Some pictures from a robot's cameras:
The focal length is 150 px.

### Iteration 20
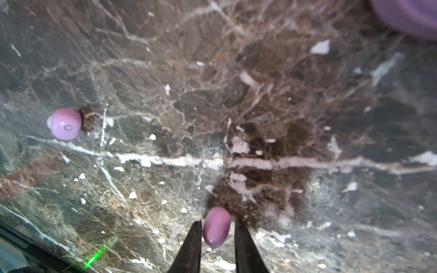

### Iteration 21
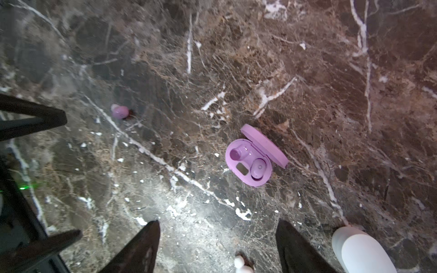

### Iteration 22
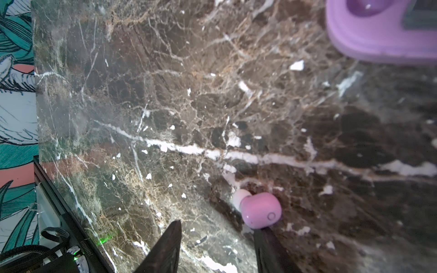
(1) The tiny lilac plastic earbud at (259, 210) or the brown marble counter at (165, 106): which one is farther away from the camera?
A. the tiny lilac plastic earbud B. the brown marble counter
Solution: B.
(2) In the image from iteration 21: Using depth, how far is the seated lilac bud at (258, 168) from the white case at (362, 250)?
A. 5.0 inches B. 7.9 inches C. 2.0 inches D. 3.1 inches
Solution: A.
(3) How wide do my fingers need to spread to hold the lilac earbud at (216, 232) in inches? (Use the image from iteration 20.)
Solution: 0.6 inches
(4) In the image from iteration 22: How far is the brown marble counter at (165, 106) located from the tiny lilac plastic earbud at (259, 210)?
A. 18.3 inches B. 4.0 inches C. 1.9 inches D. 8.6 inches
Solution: B.
